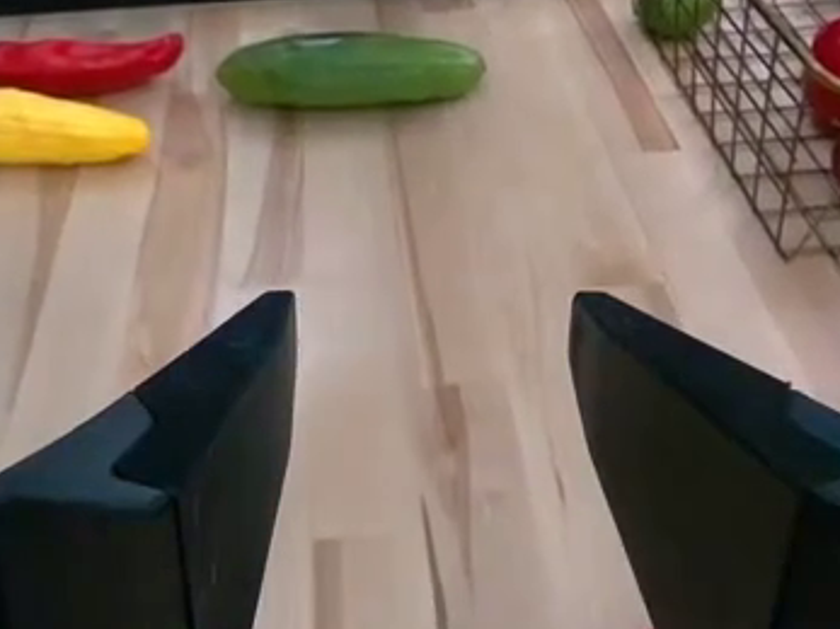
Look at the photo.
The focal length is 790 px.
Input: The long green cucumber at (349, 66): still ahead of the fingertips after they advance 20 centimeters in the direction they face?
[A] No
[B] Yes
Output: B
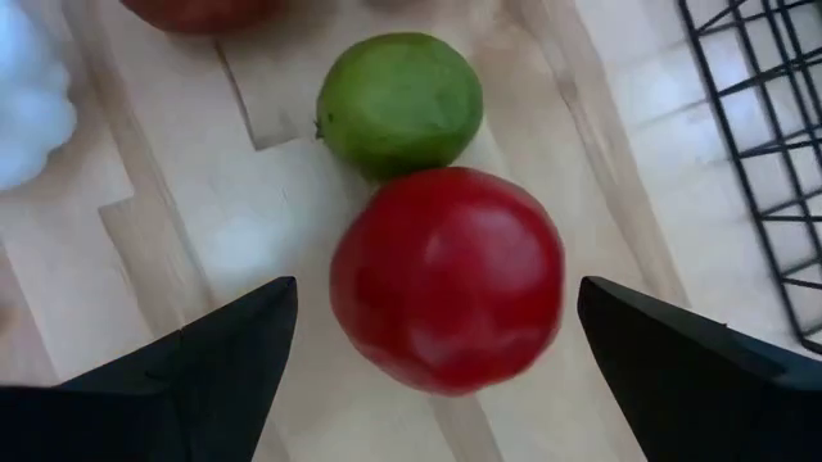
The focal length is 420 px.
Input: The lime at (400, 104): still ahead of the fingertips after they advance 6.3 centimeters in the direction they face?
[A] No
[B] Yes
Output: A
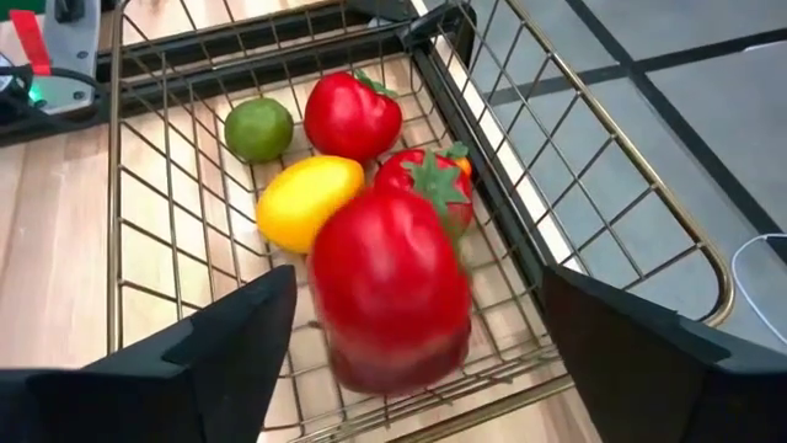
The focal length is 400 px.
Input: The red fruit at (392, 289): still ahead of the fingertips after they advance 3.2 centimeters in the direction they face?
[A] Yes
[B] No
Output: A
